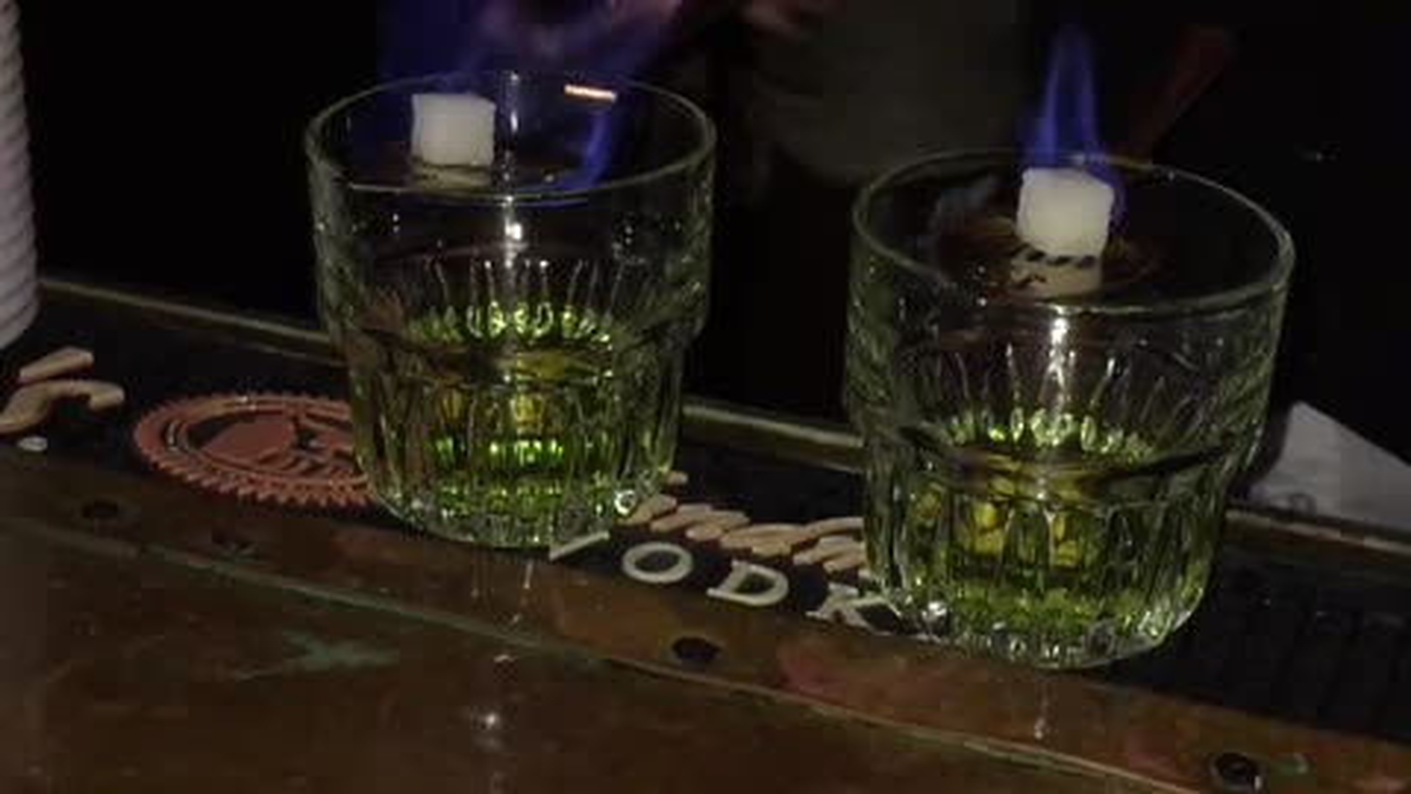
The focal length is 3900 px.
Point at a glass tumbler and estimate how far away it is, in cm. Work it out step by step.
Location: (1056, 401)
Edge pixels: (1015, 660), (1092, 160)
Size in pixels = √((1092 - 1015)² + (660 - 160)²) = 506 px
Actual size ≈ 10.0 cm
Distance = focal length · actual size / size in pixels = 3900 · 10.0 / 506 = 77.1 cm
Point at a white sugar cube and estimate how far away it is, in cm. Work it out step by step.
Location: (1065, 213)
Edge pixels: (1021, 189), (1106, 233)
Size in pixels = √((1106 - 1021)² + (233 - 189)²) = 96 px
Actual size ≈ 1.9 cm
Distance = focal length · actual size / size in pixels = 3900 · 1.9 / 96 = 77.2 cm
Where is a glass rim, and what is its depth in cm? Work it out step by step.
Location: (1071, 304)
Edge pixels: (853, 216), (1289, 269)
Size in pixels = √((1289 - 853)² + (269 - 216)²) = 439 px
Actual size ≈ 8.4 cm
Distance = focal length · actual size / size in pixels = 3900 · 8.4 / 439 = 74.6 cm
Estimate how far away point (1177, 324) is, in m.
0.747
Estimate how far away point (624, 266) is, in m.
0.811
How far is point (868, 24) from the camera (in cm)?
94.6
